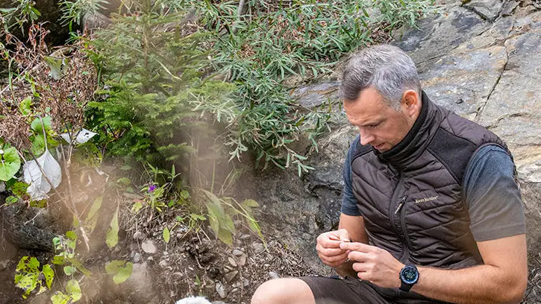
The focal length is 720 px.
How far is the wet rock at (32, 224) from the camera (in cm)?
425.0
